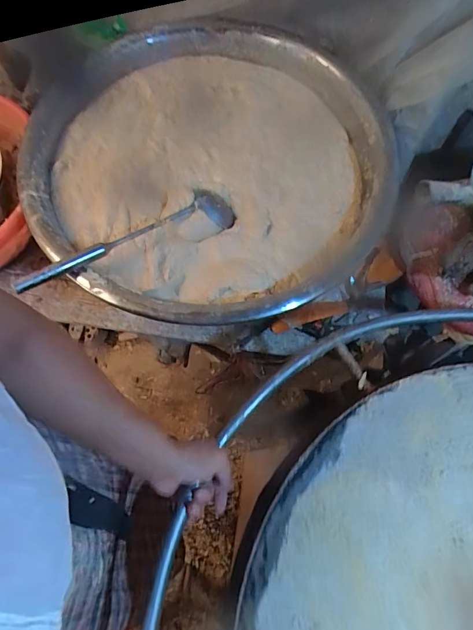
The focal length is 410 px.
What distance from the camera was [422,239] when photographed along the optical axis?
721mm

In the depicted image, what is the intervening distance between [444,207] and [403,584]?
0.597 metres

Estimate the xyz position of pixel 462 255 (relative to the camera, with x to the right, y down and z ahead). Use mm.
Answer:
(382, -101, 701)

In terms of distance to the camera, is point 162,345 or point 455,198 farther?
point 162,345

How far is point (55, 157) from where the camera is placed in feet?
2.326

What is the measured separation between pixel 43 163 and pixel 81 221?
0.122 m

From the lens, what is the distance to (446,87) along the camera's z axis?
70.8 cm

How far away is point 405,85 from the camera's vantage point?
0.747m

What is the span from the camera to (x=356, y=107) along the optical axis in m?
0.740

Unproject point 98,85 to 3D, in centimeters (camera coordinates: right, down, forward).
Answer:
(-27.1, -45.0, 81.1)

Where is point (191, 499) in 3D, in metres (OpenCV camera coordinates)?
(-0.052, 0.212, 0.477)

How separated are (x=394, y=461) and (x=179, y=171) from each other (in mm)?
579

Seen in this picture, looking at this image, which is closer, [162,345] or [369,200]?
[369,200]

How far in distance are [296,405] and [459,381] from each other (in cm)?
71.9

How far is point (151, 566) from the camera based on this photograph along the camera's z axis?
717mm

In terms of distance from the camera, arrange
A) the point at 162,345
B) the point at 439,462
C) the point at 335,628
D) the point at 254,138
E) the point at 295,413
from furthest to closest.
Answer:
the point at 295,413, the point at 162,345, the point at 254,138, the point at 439,462, the point at 335,628

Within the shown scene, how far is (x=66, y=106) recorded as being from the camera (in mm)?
791

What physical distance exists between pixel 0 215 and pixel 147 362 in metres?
0.762

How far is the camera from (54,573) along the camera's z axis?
253mm

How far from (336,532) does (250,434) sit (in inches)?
33.50

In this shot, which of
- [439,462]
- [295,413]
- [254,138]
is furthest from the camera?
[295,413]

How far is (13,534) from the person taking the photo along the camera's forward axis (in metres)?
0.228

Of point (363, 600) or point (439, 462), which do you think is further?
point (439, 462)
